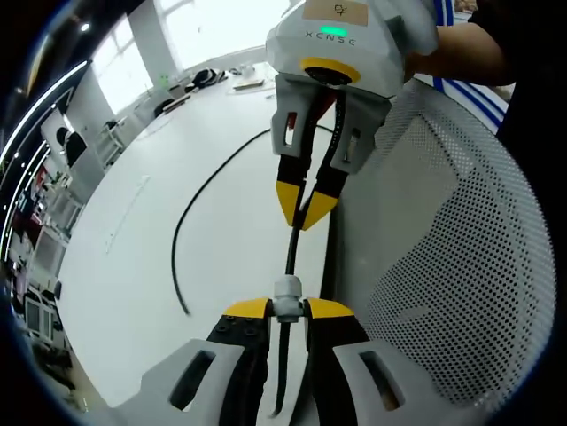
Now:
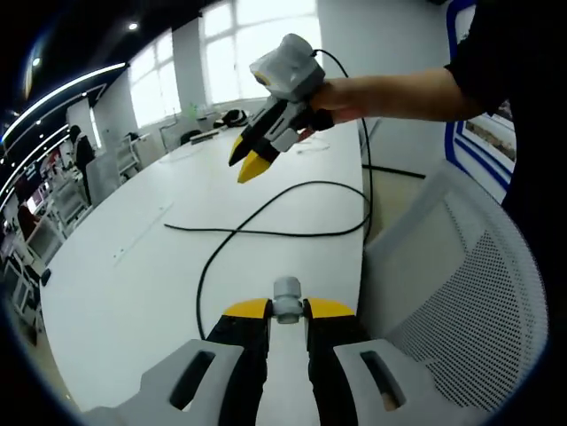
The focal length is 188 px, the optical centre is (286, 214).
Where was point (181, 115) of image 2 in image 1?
[153, 90]
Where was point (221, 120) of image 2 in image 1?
[192, 83]
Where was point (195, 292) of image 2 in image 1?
[169, 257]
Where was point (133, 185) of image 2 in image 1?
[116, 168]
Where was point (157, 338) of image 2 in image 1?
[148, 308]
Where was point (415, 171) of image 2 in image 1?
hidden
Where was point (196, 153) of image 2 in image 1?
[170, 122]
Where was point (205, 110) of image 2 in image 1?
[176, 78]
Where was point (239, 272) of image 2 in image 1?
[209, 226]
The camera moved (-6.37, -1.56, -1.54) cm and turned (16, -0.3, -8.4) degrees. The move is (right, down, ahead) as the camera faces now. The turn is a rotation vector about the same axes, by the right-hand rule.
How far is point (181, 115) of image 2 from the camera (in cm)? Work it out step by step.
In image 1: (153, 90)
Lens distortion: too large to triangulate
Estimated depth ≈ 228.0 cm
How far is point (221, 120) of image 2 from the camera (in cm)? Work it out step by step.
In image 1: (192, 83)
Lens distortion: too large to triangulate
Estimated depth ≈ 134.3 cm
